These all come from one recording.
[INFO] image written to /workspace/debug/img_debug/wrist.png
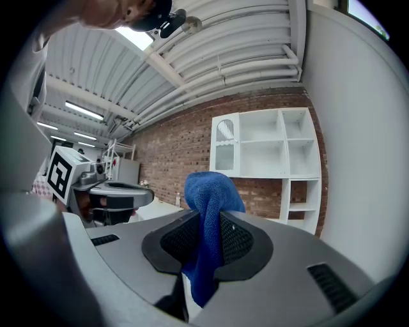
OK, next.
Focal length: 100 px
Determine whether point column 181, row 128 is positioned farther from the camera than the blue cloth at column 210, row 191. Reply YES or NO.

YES.

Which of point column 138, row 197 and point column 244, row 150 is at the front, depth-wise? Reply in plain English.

Point column 138, row 197 is nearer.

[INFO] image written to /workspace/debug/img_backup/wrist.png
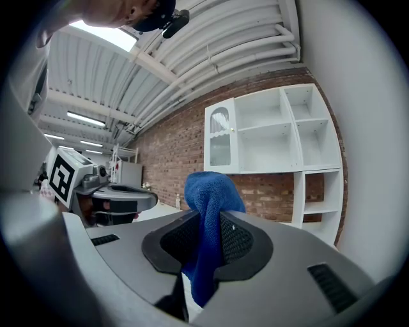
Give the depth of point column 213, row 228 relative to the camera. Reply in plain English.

I'd estimate 3.6 inches.

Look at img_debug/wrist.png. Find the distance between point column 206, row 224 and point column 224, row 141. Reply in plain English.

My estimate is 34.6 inches.

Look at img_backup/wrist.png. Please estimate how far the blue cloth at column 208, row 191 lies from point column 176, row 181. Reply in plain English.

57.8 inches

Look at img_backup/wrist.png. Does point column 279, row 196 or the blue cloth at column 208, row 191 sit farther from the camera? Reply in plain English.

Looks like point column 279, row 196.

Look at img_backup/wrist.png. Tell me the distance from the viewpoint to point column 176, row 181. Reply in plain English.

57.1 inches.

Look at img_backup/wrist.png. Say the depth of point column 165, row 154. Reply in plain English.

The depth is 66.9 inches.

